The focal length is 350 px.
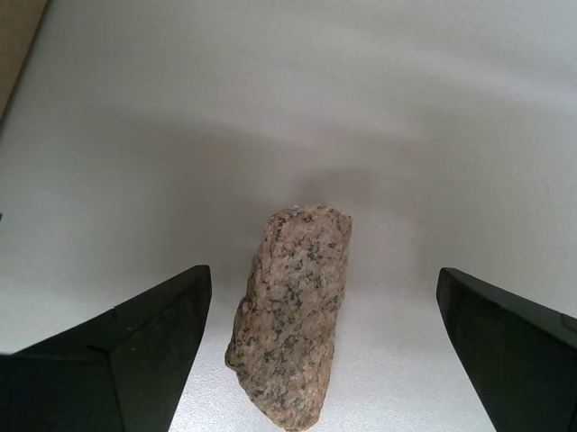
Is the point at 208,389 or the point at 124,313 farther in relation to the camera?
the point at 208,389

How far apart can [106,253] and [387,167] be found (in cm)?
11.0

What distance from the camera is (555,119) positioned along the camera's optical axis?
0.137m

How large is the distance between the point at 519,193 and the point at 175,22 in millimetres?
150

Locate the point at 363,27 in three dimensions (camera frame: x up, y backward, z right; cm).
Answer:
(7.5, -13.8, 2.7)

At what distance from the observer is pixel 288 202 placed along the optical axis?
0.133m

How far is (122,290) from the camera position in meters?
0.128

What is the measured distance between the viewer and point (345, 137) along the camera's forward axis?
13.5 centimetres

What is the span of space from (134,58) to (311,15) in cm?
7.1

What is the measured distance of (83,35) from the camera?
0.442ft

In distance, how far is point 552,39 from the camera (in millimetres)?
139

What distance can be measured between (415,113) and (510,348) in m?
0.092

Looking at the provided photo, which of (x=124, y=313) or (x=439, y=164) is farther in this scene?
(x=439, y=164)

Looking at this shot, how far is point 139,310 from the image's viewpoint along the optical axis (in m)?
0.074

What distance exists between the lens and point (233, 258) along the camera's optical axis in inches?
5.13

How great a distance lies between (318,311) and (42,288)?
0.104 m

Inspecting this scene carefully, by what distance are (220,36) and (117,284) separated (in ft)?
0.337

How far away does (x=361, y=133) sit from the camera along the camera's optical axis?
0.444ft

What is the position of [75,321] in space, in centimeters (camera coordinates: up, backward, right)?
(-3.8, -12.7, -8.0)

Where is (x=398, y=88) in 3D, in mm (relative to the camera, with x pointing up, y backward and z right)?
(51, -137, 40)
